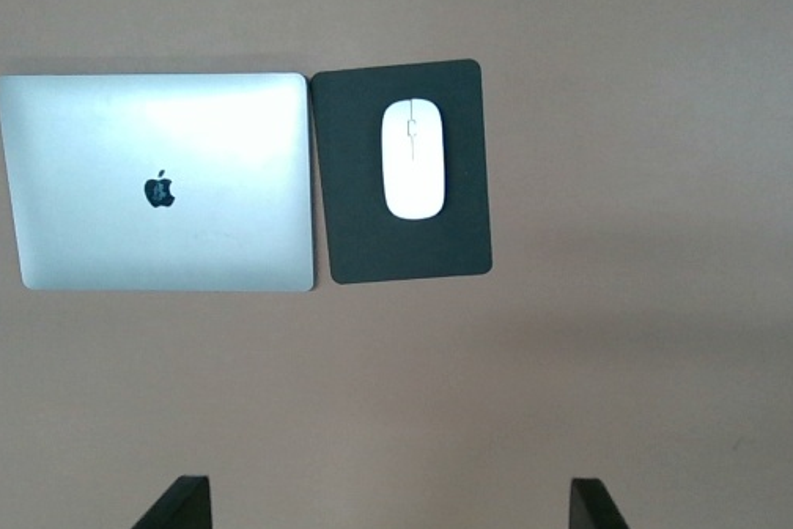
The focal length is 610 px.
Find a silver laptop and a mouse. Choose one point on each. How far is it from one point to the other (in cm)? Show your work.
Silver laptop: at (151, 181), depth ≈ 60.0 cm
Mouse: at (411, 123), depth ≈ 57.8 cm
Difference in the image plane ≈ 26.2 cm
Depth difference = 60.0 − 57.8 = 2.2 cm
Total distance = √(difference in the image plane² + depth difference²) = √(26.2² + 2.2²) = 26.3 cm
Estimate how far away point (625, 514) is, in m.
0.67
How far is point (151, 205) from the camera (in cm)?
60.4
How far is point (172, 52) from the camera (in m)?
0.58
